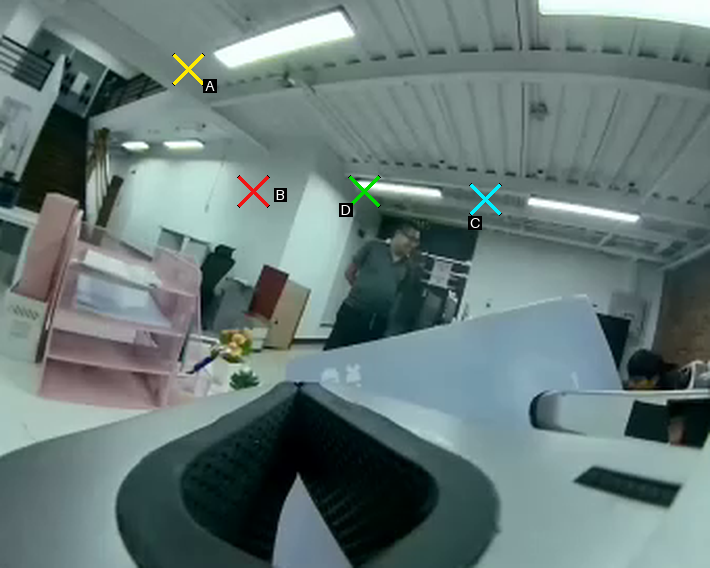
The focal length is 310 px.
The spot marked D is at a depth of 4.92m.
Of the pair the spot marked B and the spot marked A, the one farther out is the spot marked B.
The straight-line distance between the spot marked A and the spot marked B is 1.86m.
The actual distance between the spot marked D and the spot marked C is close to 1.84m.
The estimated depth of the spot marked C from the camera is 4.36m.
